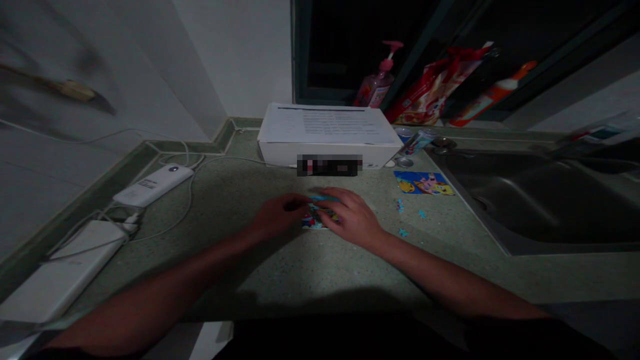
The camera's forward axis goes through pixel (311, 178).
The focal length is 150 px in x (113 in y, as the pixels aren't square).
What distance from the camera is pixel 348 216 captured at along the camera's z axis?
0.843 ft

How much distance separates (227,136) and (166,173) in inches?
8.69

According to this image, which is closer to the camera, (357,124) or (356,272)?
(356,272)

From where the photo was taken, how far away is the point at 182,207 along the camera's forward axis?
0.352m

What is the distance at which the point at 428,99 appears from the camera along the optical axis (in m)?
0.474

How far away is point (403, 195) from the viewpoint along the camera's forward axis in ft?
1.372

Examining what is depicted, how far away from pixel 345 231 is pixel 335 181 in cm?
20.0

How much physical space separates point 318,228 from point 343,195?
128 millimetres

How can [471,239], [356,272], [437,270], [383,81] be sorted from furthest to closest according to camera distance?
[383,81] > [471,239] > [356,272] > [437,270]

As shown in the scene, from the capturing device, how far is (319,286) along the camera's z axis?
0.893 feet

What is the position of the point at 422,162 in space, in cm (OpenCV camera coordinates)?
(36.8, -7.2, 51.2)

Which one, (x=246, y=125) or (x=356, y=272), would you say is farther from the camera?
(x=246, y=125)

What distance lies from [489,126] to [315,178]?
836 mm

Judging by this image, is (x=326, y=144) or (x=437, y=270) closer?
(x=437, y=270)

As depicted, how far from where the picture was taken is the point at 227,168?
0.436 metres

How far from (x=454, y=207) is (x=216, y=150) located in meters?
0.682

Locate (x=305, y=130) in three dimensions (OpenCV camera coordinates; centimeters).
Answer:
(-1.5, -15.9, 38.0)

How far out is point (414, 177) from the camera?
46.6cm

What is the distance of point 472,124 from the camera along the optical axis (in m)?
0.653

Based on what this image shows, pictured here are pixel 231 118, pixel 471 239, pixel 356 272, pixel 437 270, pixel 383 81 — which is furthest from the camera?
pixel 231 118

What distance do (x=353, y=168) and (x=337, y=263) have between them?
0.279m

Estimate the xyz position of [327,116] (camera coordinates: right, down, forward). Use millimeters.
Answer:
(44, -233, 432)

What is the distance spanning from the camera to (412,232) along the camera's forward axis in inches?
13.91
